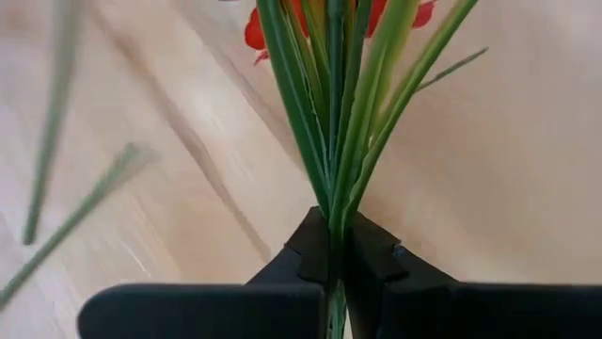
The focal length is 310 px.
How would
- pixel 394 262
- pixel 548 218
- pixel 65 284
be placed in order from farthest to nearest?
1. pixel 65 284
2. pixel 548 218
3. pixel 394 262

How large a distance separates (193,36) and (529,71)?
180 mm

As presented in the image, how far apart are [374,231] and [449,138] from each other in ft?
0.279

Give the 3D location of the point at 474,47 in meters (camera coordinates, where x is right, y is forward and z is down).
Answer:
(0.083, 0.146, -0.061)

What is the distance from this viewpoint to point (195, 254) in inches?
6.62

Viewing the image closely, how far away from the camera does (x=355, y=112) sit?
0.091 metres

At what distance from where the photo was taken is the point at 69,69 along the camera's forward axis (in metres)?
0.201

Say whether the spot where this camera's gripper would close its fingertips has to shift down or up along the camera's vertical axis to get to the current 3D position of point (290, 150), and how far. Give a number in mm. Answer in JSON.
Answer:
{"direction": "up", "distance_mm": 31}

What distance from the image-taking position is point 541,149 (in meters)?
0.136

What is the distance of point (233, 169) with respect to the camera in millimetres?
167

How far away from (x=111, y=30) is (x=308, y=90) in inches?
6.96

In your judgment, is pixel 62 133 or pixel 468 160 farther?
pixel 62 133

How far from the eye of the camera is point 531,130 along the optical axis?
0.137 m

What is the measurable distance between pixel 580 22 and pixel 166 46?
0.709ft

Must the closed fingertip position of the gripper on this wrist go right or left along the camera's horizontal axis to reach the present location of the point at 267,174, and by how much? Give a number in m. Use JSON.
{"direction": "left", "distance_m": 0.029}

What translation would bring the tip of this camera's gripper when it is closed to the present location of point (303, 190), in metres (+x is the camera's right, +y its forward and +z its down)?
(-0.010, 0.048, -0.010)

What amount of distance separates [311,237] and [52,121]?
21.4 centimetres

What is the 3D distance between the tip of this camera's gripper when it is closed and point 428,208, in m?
0.060

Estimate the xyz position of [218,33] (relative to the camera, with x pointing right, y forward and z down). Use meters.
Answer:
(-0.050, 0.179, -0.082)

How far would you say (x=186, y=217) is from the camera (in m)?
0.171

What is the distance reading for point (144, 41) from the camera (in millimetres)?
190

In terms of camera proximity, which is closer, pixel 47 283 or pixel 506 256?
pixel 506 256

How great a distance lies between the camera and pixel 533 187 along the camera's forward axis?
0.136 m

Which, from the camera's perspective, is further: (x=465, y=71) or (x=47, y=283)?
(x=47, y=283)

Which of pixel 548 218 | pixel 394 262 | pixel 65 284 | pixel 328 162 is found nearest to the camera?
pixel 394 262

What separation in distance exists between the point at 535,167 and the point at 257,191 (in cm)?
13.3

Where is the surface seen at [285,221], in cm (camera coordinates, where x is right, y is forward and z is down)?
(-0.9, 15.8, 2.5)
